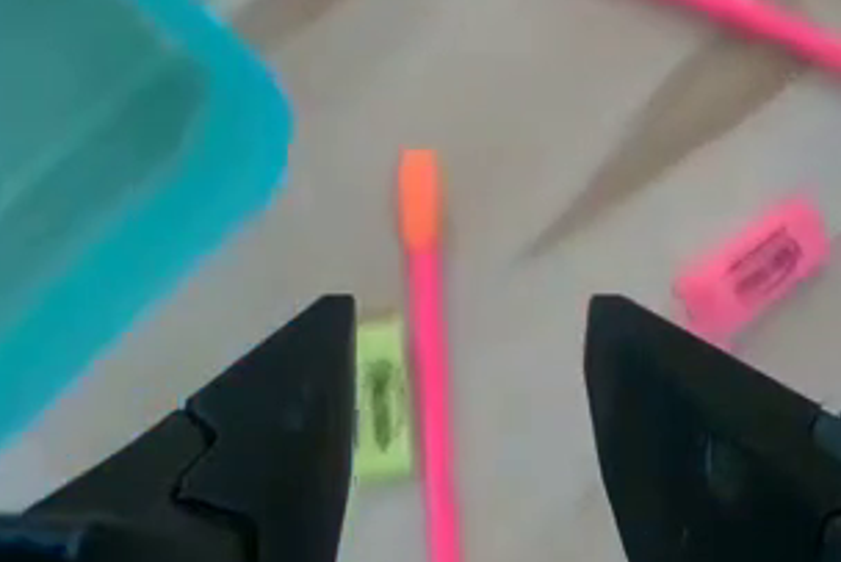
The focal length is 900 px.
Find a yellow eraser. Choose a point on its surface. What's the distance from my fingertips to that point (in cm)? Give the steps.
Where the fingertips would meet: pixel (487, 342), depth ~ 11.0 cm
Yellow eraser: pixel (383, 402), depth ~ 25.2 cm
Forward = object depth - fingertip depth = 25.2 - 11.0 = 14.2 cm
Right of the fingertips ~ -1.6 cm
Down from the fingertips ~ 4.2 cm
Total distance = sqrt(forward**2 + right**2 + down**2) = sqrt(14.2**2 + (-1.6)**2 + 4.2**2) = 14.9 cm
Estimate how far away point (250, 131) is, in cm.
23.1
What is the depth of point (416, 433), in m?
0.259
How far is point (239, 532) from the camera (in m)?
0.056
